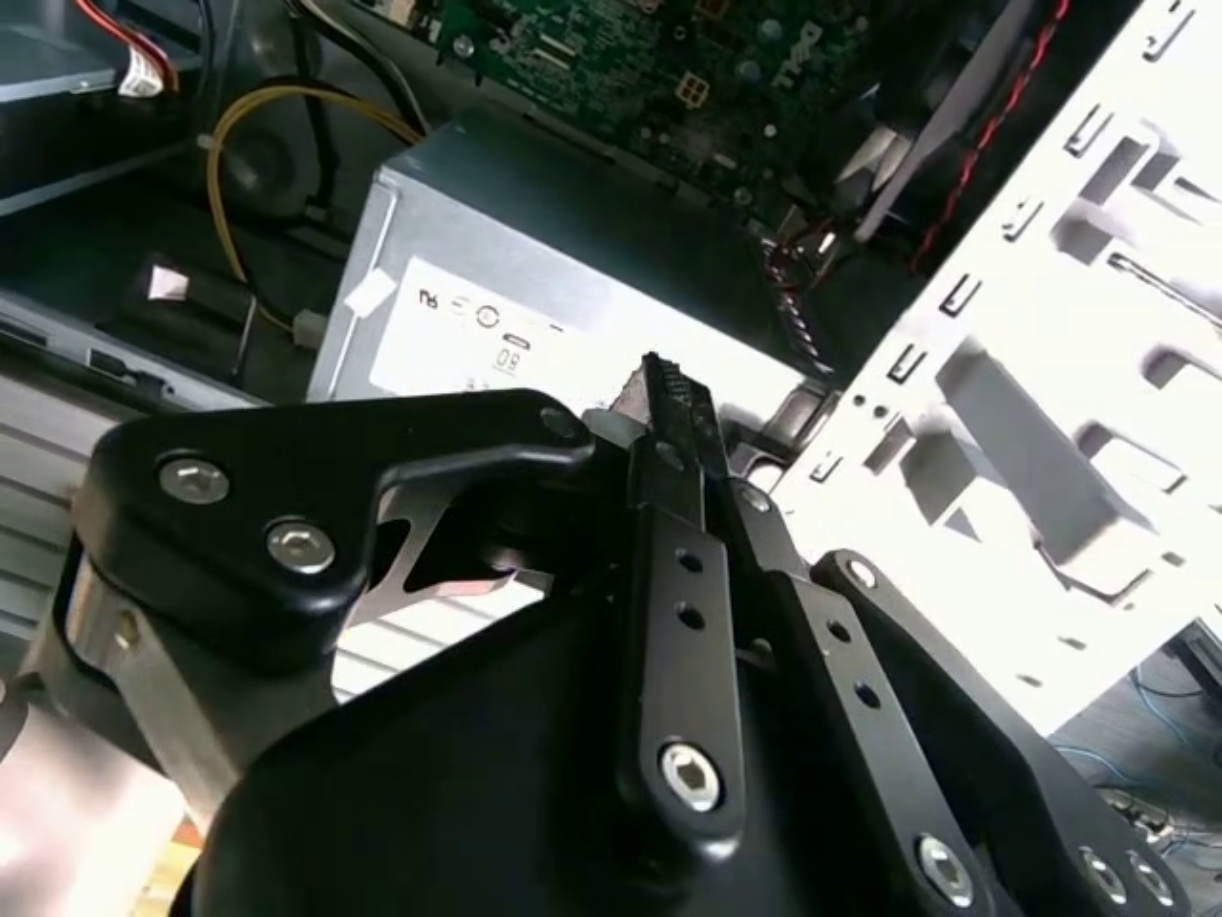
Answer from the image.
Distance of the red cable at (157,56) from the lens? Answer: 266 mm
